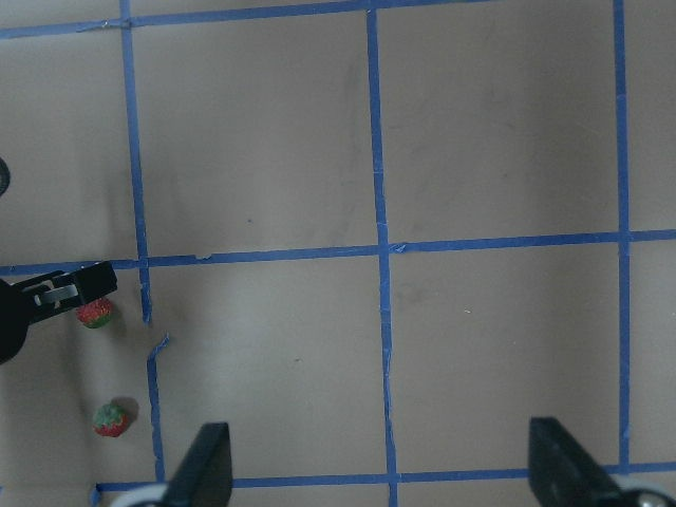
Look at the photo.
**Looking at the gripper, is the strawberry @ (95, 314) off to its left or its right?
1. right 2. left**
2.

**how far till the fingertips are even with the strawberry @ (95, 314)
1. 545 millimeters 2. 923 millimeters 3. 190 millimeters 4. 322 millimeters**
4.

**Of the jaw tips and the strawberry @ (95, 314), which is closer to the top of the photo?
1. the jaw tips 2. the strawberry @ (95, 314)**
2.

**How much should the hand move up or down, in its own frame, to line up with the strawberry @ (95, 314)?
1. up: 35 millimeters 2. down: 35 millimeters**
2.

